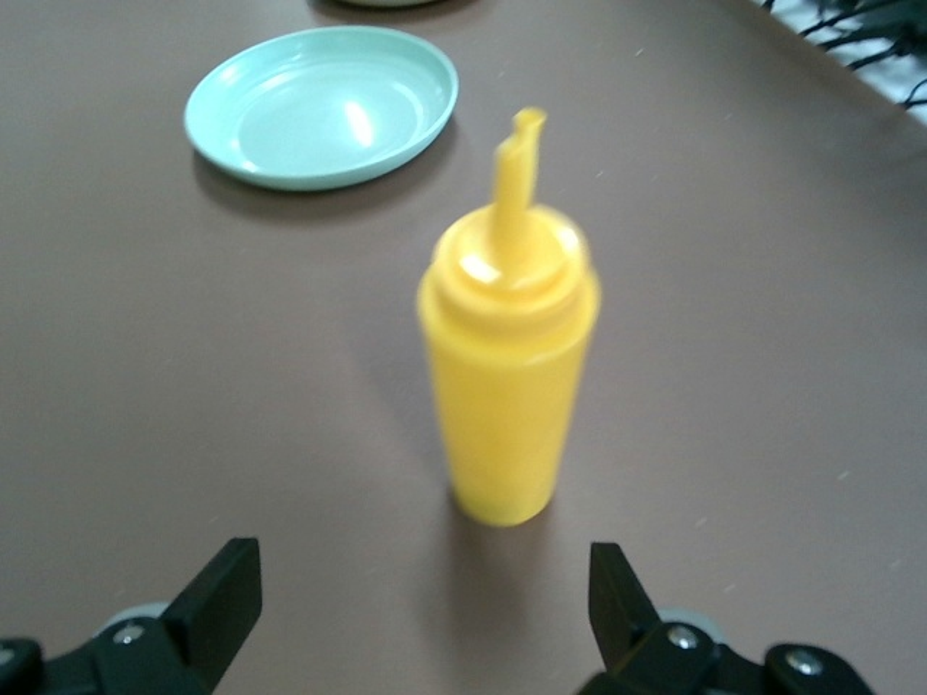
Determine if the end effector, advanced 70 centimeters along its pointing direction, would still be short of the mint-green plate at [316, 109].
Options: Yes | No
No

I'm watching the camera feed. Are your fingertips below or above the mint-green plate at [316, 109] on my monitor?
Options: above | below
below

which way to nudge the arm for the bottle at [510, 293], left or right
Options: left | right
right

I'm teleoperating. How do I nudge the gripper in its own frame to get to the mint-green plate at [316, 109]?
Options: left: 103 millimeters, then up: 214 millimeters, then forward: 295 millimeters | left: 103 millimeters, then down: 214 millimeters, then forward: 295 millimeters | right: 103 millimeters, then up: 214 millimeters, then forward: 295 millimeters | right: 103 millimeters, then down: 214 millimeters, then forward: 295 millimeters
left: 103 millimeters, then up: 214 millimeters, then forward: 295 millimeters

